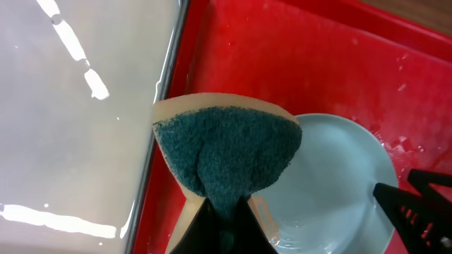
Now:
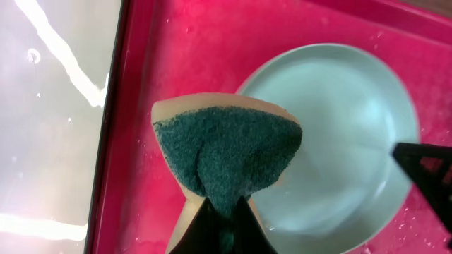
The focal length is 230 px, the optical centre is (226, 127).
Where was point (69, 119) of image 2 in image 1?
[118, 118]
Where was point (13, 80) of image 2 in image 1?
[71, 82]
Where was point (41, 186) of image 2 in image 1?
[87, 181]
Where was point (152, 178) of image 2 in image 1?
hidden
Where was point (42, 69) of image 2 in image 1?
[97, 74]
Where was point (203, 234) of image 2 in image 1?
on the gripper
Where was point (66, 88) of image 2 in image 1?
[117, 92]
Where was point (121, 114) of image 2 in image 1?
hidden
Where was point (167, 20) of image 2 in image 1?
[212, 35]
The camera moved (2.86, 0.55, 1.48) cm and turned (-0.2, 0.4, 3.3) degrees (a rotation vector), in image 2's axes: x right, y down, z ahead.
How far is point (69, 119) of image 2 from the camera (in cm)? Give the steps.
Same point in image 1: (118, 118)
Lens distortion: small
With the camera's turn undone = (118, 118) rotated by (0.2, -0.4, -3.3) degrees = (116, 123)
Shift in x = 116 - 69 = 47 px
Pixels from centre = 116 - 226 = -110 px
Depth = (focal length * move right - pixels from centre * move ahead) / shift = (230 * 2.86 - (-110) * 1.48) / 47 = (657.8 - (-162.8)) / 47 = 820.6 / 47 = 17.5 cm
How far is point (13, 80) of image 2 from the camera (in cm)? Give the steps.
Same point in image 1: (71, 82)
Lens distortion: small
With the camera's turn undone = (71, 82) rotated by (0.2, -0.4, -3.3) degrees = (66, 90)
Shift in x = 66 - 13 = 53 px
Pixels from centre = 66 - 226 = -160 px
Depth = (focal length * move right - pixels from centre * move ahead) / shift = (230 * 2.86 - (-160) * 1.48) / 53 = (657.8 - (-236.8)) / 53 = 894.6 / 53 = 16.9 cm
